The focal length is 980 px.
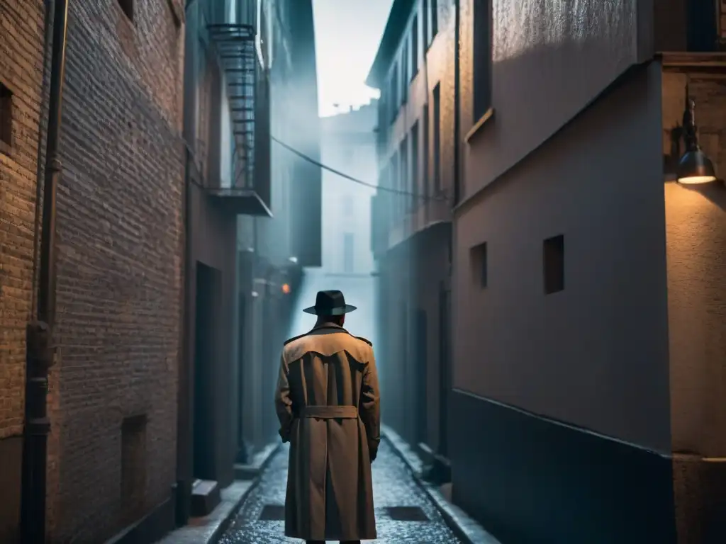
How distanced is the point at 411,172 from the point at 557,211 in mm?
11970

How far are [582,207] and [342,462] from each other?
253cm

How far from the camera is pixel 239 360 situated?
1631 centimetres

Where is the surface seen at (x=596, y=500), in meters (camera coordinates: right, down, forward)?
(1.59, 1.56, 6.67)

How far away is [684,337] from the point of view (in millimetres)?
5523

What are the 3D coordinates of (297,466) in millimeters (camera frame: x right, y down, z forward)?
(-468, 1390, 7000)

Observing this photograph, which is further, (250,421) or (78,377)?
(250,421)

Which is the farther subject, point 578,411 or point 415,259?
point 415,259

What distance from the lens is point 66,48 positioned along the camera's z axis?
22.2 ft

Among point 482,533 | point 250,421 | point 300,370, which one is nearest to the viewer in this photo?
point 300,370

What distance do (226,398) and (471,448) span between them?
398 centimetres

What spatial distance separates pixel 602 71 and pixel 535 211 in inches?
82.0

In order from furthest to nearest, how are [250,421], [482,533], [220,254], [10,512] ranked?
[250,421] → [220,254] → [482,533] → [10,512]

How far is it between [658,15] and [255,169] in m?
8.37

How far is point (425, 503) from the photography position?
1292 cm

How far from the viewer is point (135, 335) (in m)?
8.78

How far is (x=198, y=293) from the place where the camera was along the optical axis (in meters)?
12.9

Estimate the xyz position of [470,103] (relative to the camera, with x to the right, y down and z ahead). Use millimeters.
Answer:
(1293, -2036, 11797)

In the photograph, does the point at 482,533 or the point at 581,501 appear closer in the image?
the point at 581,501

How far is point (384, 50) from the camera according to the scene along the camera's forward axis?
77.7 feet

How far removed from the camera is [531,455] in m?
8.41

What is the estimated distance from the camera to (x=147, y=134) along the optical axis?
9117 mm

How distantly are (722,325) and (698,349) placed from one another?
0.20 metres
